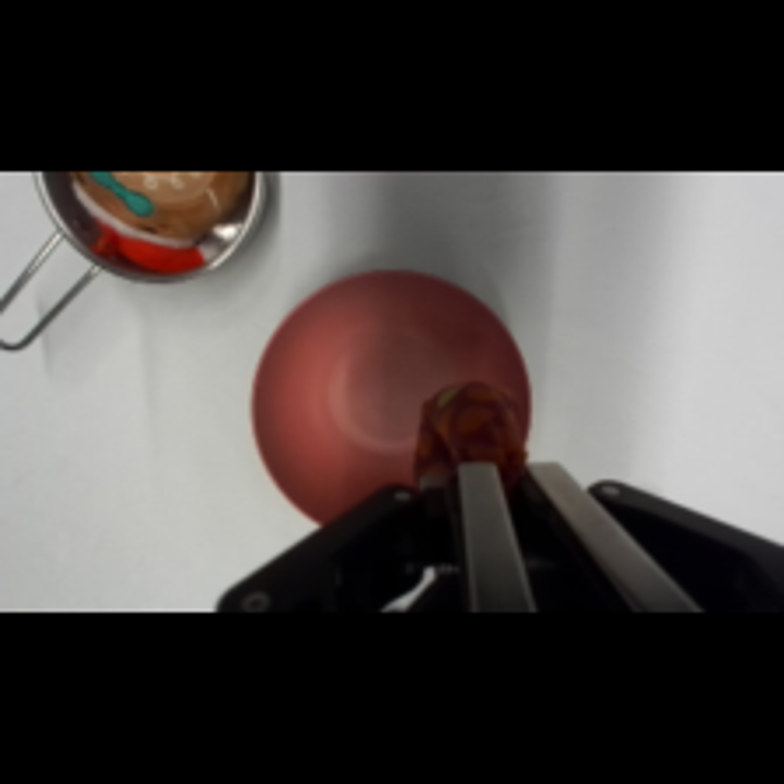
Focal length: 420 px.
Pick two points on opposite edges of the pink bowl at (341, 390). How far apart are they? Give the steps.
Actual size ≈ 16.9 cm
Edges: (257, 437), (502, 325)
Apparent size = √((502 − 257)² + (437 − 325)²) = 269 px
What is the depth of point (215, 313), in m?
0.309
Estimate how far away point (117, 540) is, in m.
0.342
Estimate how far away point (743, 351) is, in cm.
32.4
